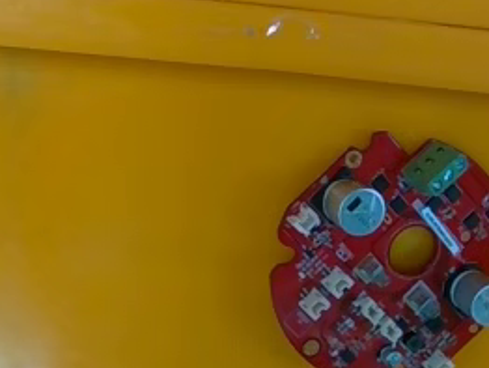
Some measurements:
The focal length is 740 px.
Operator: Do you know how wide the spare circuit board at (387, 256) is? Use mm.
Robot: My estimate is 92 millimeters.
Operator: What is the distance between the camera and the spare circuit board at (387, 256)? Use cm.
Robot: Maybe 25.7 centimeters.
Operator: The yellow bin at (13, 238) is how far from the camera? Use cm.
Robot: Roughly 25.6 centimeters from the viewpoint.
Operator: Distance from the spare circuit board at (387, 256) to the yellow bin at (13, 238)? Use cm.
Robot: Around 13.1 centimeters, point to point.
